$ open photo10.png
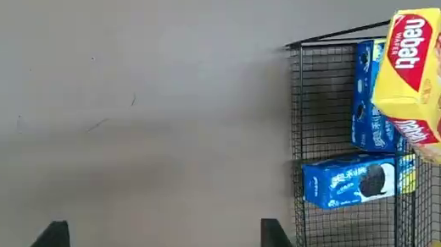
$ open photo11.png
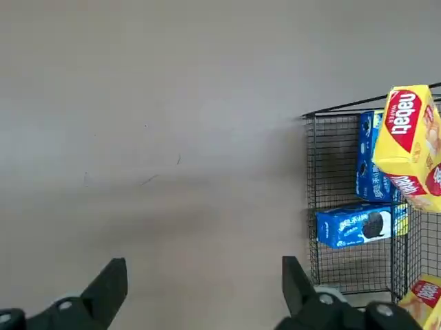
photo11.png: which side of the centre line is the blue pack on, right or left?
right
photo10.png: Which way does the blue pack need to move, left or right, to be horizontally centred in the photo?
left
